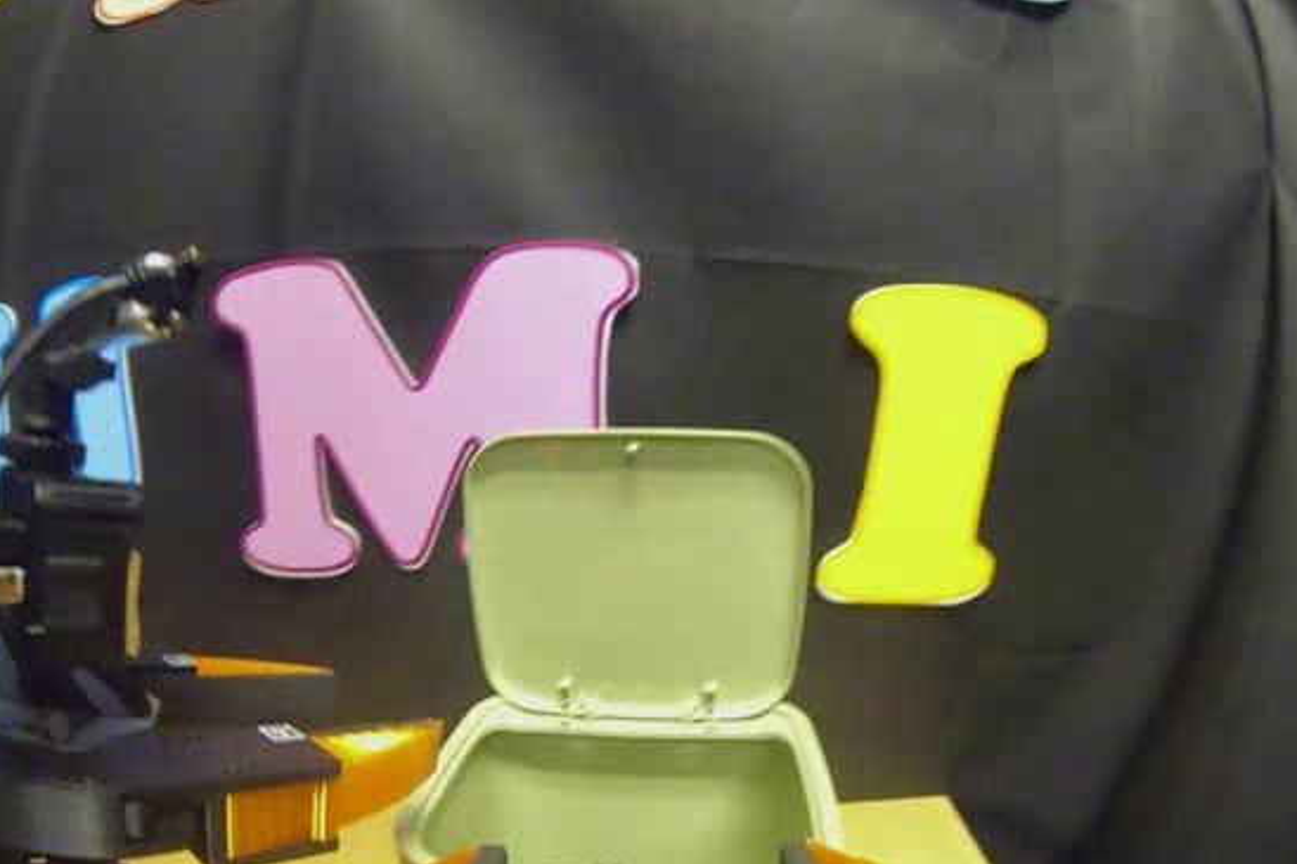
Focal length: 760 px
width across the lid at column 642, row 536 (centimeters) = 20
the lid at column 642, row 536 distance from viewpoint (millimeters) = 424
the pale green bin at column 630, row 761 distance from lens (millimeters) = 471
